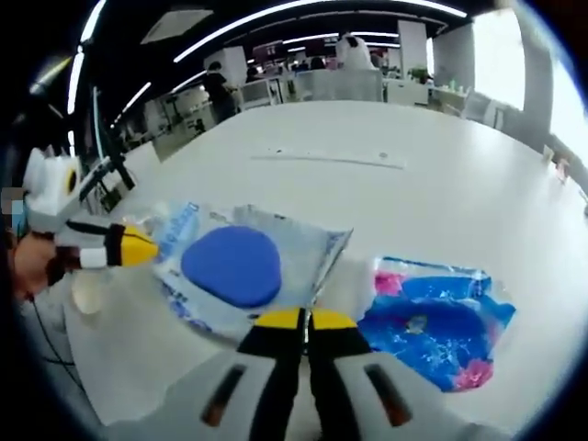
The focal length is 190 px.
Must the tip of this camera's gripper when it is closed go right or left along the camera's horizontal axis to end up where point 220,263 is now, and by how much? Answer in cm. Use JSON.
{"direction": "left", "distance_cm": 8.6}

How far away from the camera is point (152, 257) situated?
0.161 m

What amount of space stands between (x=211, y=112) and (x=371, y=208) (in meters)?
4.072

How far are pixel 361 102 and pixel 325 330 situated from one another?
2.741 feet

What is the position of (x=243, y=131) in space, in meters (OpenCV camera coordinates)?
(-0.184, -0.289, 0.540)

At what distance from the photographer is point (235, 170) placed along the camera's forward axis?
342 millimetres

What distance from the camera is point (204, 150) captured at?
1.629 ft

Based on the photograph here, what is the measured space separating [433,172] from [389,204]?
12.7 centimetres

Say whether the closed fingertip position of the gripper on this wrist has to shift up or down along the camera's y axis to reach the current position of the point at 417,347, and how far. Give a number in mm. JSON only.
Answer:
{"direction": "down", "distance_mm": 31}

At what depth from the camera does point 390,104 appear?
0.624m

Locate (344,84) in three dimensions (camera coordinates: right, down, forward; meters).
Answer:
(0.247, -0.824, 0.911)

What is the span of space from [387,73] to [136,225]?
17.633 ft

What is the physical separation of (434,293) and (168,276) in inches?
10.05

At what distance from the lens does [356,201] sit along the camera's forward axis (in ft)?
0.745

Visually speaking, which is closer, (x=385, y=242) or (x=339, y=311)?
(x=339, y=311)

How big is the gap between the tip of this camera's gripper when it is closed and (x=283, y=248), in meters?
0.056

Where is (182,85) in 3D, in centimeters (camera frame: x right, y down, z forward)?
(-332.6, -381.6, 351.9)

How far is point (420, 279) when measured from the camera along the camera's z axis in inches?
5.44

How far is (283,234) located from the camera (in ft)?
0.561

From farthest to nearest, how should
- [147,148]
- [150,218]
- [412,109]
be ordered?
[147,148] → [412,109] → [150,218]

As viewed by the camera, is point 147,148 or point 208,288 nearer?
point 208,288

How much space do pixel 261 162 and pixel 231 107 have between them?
3442mm

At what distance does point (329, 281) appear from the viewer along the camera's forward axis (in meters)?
0.160

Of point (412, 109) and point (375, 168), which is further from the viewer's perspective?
point (412, 109)

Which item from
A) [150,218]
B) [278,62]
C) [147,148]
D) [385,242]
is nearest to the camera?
[385,242]

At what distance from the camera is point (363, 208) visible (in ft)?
0.713

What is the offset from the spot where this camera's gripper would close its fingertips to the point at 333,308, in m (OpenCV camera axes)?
(0.013, 0.012, 0.015)
